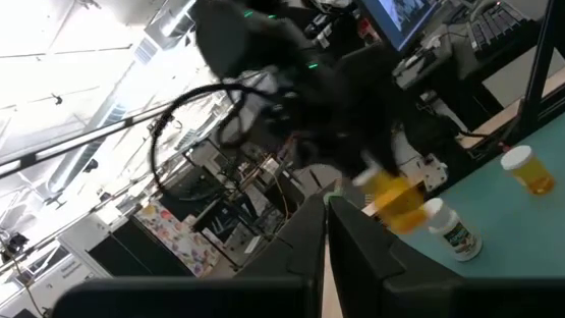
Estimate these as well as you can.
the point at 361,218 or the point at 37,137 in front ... The point at 361,218
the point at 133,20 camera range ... 3.43 meters
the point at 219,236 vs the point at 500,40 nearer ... The point at 500,40
